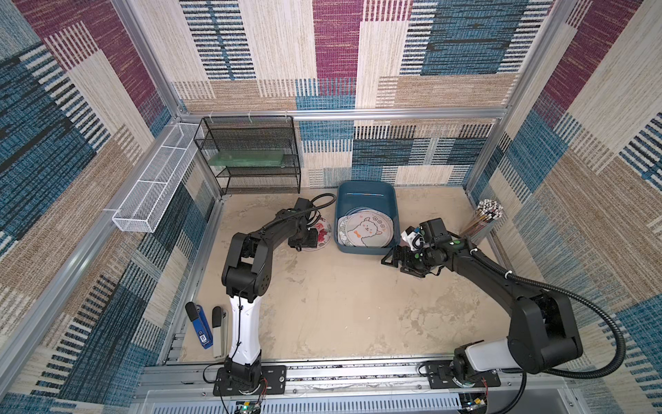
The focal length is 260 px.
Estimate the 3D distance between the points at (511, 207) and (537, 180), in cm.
15.6
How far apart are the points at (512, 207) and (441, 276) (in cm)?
46.8
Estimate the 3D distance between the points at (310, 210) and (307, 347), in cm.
43.2
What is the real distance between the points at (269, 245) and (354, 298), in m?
0.46
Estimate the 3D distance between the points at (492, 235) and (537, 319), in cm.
76.1
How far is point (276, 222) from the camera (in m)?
0.69
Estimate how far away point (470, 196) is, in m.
1.27
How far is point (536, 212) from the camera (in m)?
0.86
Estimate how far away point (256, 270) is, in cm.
56.5
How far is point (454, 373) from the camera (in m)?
0.73
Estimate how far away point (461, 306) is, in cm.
88.5
